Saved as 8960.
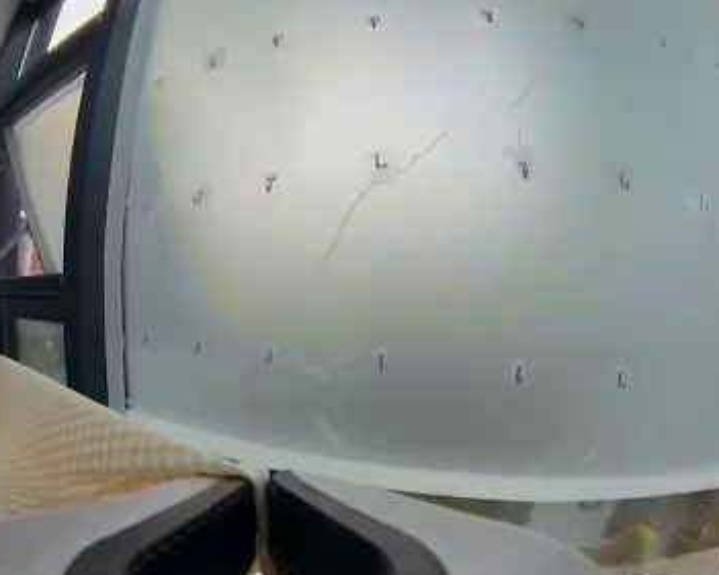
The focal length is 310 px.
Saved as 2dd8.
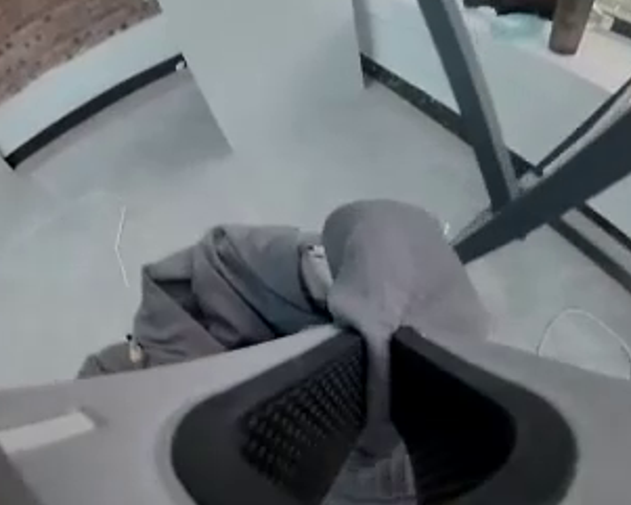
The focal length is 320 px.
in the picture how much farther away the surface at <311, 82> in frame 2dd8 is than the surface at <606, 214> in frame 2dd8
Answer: around 50.1 cm
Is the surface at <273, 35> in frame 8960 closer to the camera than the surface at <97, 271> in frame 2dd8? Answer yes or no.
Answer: yes
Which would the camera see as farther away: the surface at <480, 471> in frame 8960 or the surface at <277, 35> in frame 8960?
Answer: the surface at <277, 35> in frame 8960
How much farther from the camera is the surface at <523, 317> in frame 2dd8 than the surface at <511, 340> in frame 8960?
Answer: 12.0 cm
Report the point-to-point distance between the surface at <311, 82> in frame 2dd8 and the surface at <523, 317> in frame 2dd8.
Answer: around 98.1 cm
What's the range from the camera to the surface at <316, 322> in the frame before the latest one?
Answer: around 52.3 cm
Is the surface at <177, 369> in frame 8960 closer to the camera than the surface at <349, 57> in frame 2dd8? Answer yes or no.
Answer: yes
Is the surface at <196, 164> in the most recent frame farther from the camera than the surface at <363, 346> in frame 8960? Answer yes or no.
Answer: yes
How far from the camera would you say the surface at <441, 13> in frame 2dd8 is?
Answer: around 13.8 cm
